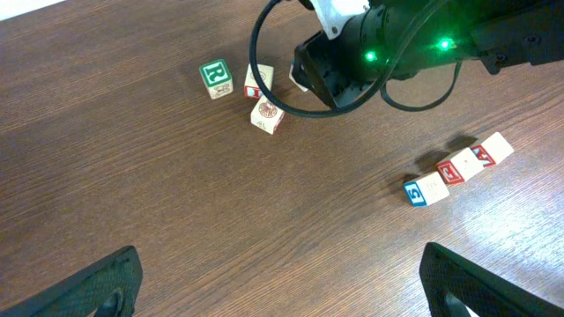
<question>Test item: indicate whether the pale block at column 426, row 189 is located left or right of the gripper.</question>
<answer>right</answer>
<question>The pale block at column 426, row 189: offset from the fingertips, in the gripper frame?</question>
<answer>159 mm right, 97 mm down, 198 mm forward</answer>
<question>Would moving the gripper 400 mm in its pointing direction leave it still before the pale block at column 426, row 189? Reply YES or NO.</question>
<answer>NO</answer>
